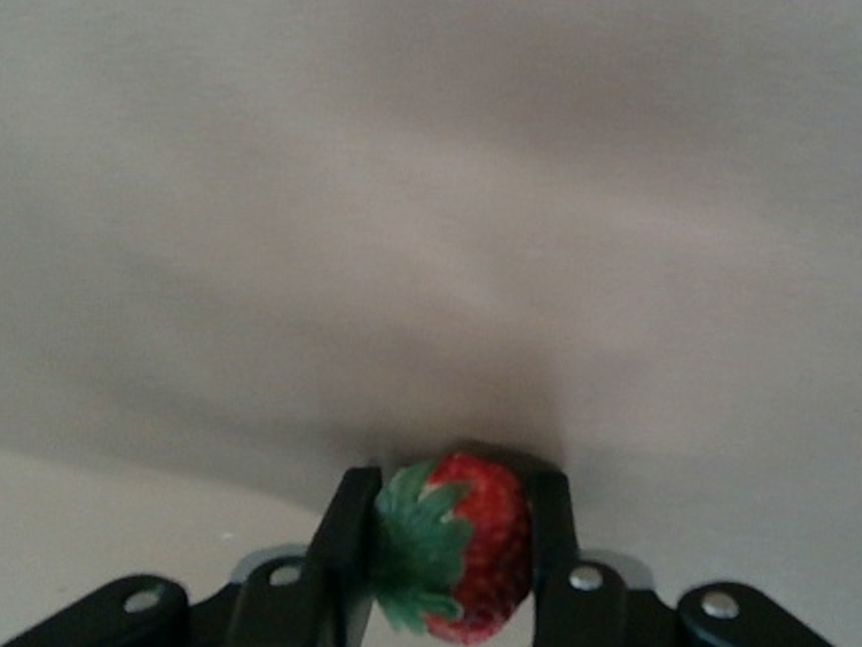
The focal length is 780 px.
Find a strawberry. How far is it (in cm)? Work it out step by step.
Position in the image: (451, 567)
Edges: (444, 638), (461, 452)
Apparent span = √((461 - 444)² + (638 - 452)²) = 187 px
Physical span ≈ 3.1 cm
Distance = focal length × physical span / apparent span = 780 × 3.1 / 187 = 12.9 cm
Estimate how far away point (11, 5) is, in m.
0.120
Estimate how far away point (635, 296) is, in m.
0.135
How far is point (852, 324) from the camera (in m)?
0.134
